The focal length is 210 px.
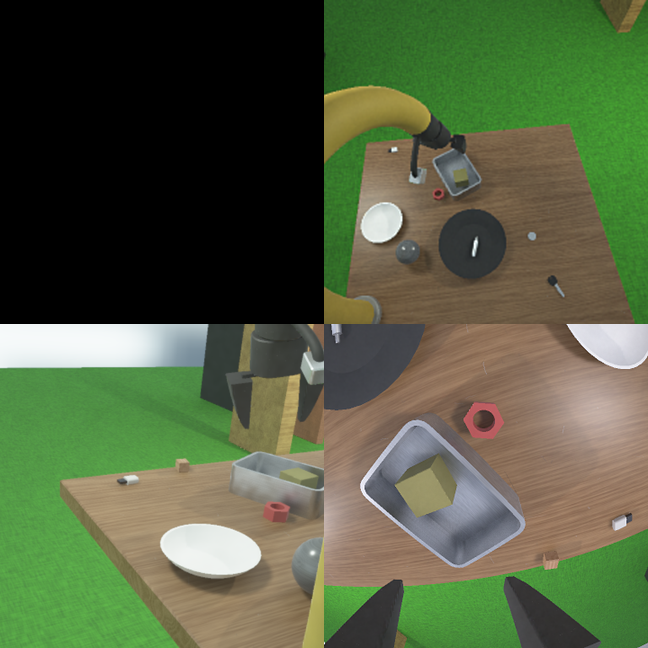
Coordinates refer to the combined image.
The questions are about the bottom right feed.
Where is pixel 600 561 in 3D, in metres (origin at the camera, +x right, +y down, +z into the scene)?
(0.765, 0.473, 1.167)

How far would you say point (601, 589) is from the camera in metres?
1.319

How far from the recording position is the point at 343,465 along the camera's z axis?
214mm

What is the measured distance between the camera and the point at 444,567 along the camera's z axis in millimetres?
291

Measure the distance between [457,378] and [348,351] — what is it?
0.121 meters

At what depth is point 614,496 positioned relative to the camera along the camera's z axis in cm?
23.9

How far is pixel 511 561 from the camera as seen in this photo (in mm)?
285

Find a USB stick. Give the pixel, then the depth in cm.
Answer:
(621, 521), 24.5 cm

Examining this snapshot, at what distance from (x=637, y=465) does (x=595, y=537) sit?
114 millimetres

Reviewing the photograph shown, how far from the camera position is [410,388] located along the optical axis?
7.08 inches

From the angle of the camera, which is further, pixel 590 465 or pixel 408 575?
pixel 408 575

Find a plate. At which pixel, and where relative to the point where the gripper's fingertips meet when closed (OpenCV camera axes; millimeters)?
(346, 361), offset (-116, -211, 8)

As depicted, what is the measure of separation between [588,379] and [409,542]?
297 mm

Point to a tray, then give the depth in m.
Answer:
(473, 503), 0.237 m

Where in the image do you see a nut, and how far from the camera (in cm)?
(483, 431), 18.8 cm

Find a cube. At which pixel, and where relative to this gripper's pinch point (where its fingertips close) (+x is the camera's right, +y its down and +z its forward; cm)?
(428, 486), offset (-3.0, -7.7, 3.3)

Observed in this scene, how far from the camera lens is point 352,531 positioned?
263mm

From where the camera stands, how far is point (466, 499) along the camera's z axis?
234 mm

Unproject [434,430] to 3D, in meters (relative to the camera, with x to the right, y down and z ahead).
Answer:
(-0.040, -0.044, 0.157)

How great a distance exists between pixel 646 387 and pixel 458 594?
4.730 feet

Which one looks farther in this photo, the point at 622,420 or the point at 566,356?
the point at 622,420
